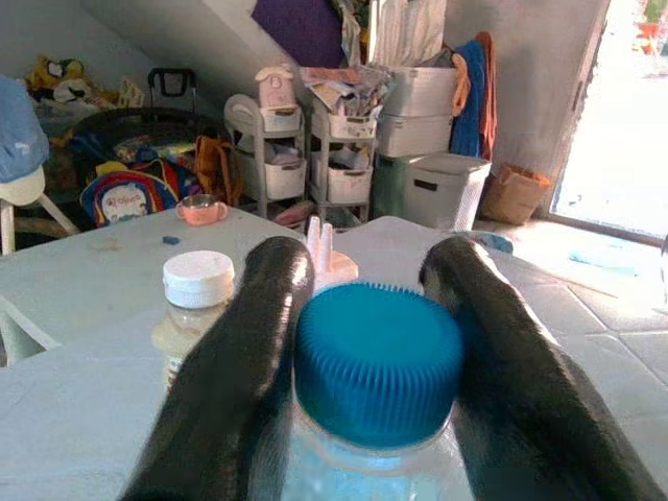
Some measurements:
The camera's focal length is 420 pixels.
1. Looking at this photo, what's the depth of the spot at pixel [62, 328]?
about 82.5 cm
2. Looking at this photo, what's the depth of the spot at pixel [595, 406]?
about 6.1 cm
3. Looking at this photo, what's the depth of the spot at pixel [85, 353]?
about 38.8 cm
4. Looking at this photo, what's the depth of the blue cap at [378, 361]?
about 6.8 cm
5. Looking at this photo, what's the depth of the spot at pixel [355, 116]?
about 154.8 cm
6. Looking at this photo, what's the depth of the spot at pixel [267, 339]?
about 6.8 cm
